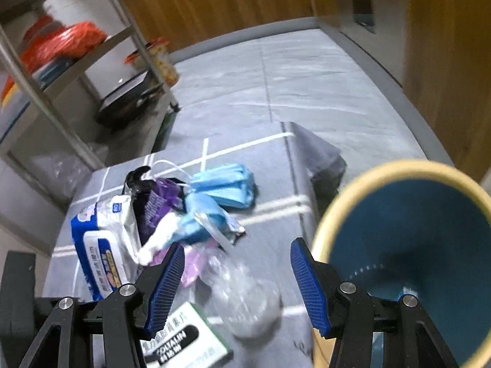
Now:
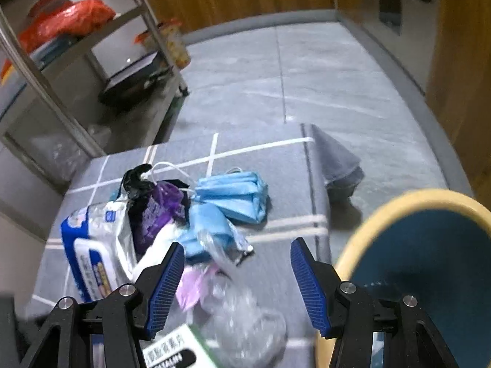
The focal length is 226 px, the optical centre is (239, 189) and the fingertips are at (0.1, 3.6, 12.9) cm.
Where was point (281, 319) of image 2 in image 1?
[275, 287]
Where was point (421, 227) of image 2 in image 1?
[402, 199]
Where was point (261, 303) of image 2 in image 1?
[255, 274]
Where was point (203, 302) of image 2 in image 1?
[202, 275]
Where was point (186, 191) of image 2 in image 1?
[182, 186]
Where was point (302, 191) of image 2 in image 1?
[285, 177]
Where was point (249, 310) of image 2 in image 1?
[243, 279]
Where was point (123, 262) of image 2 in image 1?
[129, 247]
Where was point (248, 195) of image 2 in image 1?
[237, 183]
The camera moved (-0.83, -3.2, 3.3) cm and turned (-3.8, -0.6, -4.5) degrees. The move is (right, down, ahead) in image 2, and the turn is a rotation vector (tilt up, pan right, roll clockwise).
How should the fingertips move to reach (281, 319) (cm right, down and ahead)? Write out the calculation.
Match in image 1: (275, 287)
Lens distortion: too large to triangulate
Estimated depth ≈ 18.4 cm
Right of the camera ≈ 4.0 cm
Down from the camera ≈ 12.3 cm
Offset = (right, down, depth) - fingertips = (4.0, 12.3, 18.4) - (0.1, 3.6, 12.9) = (3.9, 8.7, 5.5) cm
If I closed now, would that point be between the fingertips? no
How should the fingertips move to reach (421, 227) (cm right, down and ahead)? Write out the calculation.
Match in image 1: (402, 199)
Lens distortion: too large to triangulate
Estimated depth ≈ 19.3 cm
Right of the camera ≈ 21.0 cm
Down from the camera ≈ 4.4 cm
Offset = (right, down, depth) - fingertips = (21.0, 4.4, 19.3) - (0.1, 3.6, 12.9) = (20.9, 0.8, 6.4) cm
If I closed now, would that point be between the fingertips? no
